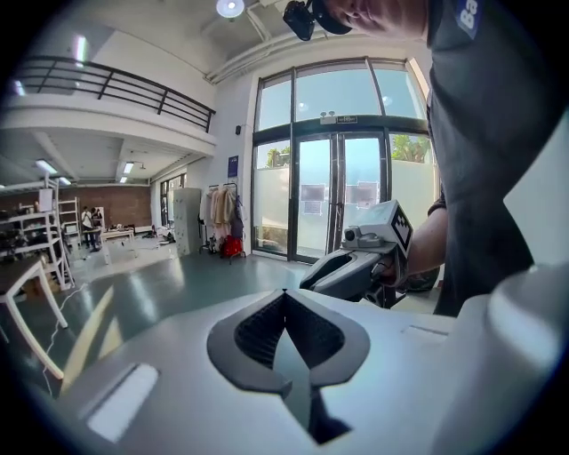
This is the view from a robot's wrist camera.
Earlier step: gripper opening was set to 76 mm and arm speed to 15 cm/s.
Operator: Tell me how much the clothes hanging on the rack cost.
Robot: Can't tell their price from the photo
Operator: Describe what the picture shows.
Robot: A fisheye view of a bright, high-ceilinged indoor space with black gripper jaws in front, a person in dark clothing holding a device on the right, and glass doors and a rack of clothes behind.
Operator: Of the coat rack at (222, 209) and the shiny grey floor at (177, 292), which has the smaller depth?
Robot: The shiny grey floor
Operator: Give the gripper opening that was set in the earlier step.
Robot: 76 mm
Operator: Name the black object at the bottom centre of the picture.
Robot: A pair of gripper jaws
